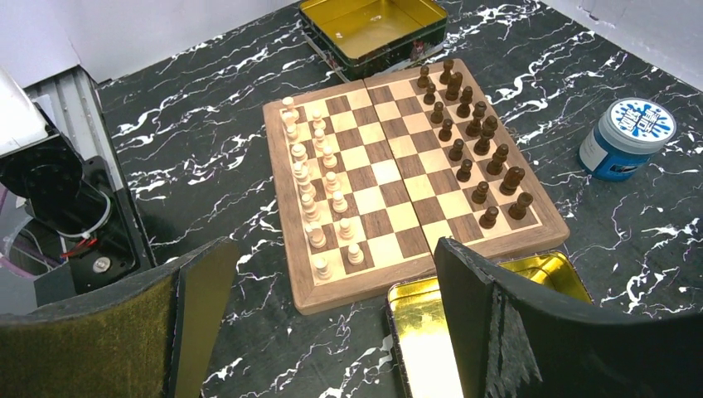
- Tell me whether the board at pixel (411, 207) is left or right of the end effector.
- That's right.
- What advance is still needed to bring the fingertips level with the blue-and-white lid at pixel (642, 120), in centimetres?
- I'd say 21.6 cm.
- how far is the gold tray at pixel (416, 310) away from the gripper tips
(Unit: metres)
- About 0.235 m straight-line.
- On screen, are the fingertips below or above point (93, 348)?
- The fingertips appear above point (93, 348) in the image.
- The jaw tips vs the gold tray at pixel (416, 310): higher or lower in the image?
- The jaw tips are higher in the image.
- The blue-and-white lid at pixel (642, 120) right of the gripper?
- yes
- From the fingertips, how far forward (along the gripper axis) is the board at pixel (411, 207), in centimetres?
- Looks like 16.3 cm.
